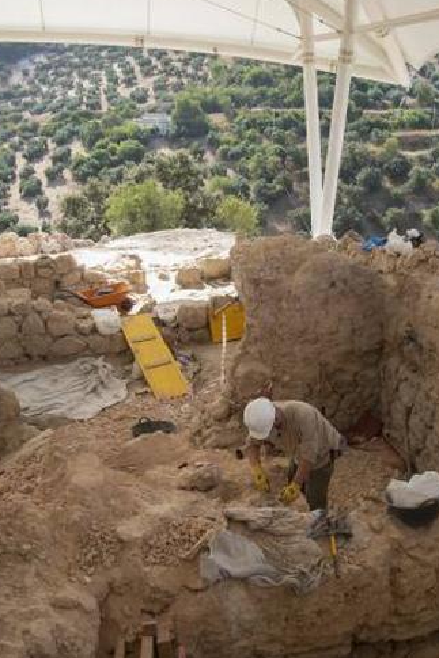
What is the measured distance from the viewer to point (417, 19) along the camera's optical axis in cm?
1285

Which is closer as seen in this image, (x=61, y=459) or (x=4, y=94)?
(x=61, y=459)

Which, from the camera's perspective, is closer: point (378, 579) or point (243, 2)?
point (378, 579)

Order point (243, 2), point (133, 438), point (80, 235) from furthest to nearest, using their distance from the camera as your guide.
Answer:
point (80, 235)
point (243, 2)
point (133, 438)

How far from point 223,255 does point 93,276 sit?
3.73 m

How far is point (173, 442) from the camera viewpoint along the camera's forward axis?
8.10m

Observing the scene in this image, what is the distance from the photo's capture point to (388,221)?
3796 centimetres

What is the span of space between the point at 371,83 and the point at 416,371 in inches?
1869

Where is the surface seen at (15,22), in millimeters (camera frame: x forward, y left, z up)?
(20476, 6370, 9663)

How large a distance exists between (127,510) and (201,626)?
4.11 ft

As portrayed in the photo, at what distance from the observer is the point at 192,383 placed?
10.5 meters

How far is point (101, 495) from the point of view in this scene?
18.5 ft

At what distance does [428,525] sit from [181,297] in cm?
856

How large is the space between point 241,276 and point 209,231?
38.6 feet

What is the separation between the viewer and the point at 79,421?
9241 mm

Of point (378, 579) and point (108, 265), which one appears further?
point (108, 265)

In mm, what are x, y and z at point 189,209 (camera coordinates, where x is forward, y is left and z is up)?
(29341, 1322, 5463)

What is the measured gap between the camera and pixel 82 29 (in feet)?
69.2

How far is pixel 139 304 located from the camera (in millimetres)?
12339

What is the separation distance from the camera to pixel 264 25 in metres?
19.7

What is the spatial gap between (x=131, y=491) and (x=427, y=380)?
3637 mm

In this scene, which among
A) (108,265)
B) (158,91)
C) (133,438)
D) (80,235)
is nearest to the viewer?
(133,438)

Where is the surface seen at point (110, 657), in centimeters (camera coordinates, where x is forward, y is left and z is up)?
(480, 79, -240)
